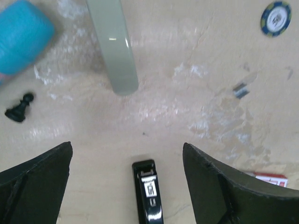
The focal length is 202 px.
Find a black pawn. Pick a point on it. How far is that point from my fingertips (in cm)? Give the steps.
Where the fingertips would meet: pixel (127, 146), depth: about 14.8 cm
Black pawn: pixel (20, 110), depth: about 21.7 cm
Ahead = object depth - fingertip depth = 21.7 - 14.8 = 6.9 cm
Right of the fingertips: about -12.0 cm
Down from the fingertips: about -2.8 cm
Straight-line distance = sqrt(ahead^2 + right^2 + down^2) = sqrt(6.9^2 + (-12.0)^2 + (-2.8)^2) = 14.1 cm
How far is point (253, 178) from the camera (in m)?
0.08
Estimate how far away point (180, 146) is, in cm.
28.6
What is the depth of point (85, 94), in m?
0.23
